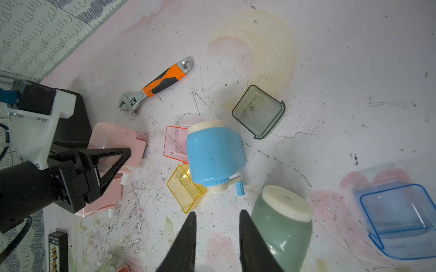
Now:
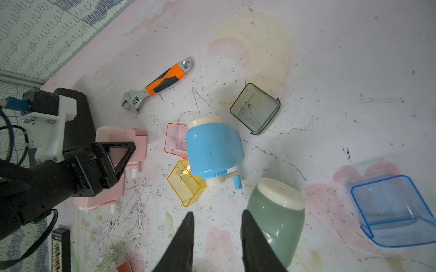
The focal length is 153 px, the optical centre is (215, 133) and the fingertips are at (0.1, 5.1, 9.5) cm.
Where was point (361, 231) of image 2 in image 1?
[370, 240]
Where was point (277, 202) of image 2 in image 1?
[283, 213]
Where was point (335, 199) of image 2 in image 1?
[342, 206]
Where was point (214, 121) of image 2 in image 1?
[216, 126]
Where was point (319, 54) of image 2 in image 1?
[326, 55]
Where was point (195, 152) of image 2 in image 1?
[196, 158]
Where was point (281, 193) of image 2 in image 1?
[287, 204]
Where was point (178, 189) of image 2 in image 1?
[177, 194]
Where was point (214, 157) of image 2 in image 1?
[216, 165]
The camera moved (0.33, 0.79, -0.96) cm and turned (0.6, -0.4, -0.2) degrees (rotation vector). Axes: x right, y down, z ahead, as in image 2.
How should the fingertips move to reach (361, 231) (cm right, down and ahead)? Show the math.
Match in image 1: (370, 240)
Lens distortion: small
With the camera's turn undone = (370, 240) rotated by (-0.6, 0.4, 0.2) degrees = (373, 244)
Shift in y = 244 - 231 = 13 px
Pixels from centre = 244 - 133 = 111 px
Depth = (focal length × move down - pixels from centre × move ahead) / shift = (153 × 0.79 - 111 × (-0.96)) / 13 = (120.87 - (-106.56)) / 13 = 227.43 / 13 = 17.5 cm
Right of the camera ≈ 16.8 cm
Down from the camera ≈ 10.6 cm
Offset = (right, down, depth) - fingertips = (16.8, 10.6, 17.5) - (0.1, 5.1, 9.5) = (16.7, 5.5, 8.0) cm
Would closing now pinch that exact spot? no
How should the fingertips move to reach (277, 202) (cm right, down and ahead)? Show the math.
Match in image 1: (283, 213)
Lens distortion: small, but non-square pixels can throw off triangulation
Depth ≈ 14.7 cm
Right of the camera ≈ 6.0 cm
Down from the camera ≈ 6.3 cm
Offset = (right, down, depth) - fingertips = (6.0, 6.3, 14.7) - (0.1, 5.1, 9.5) = (5.9, 1.2, 5.2) cm
Would closing now pinch that exact spot? no
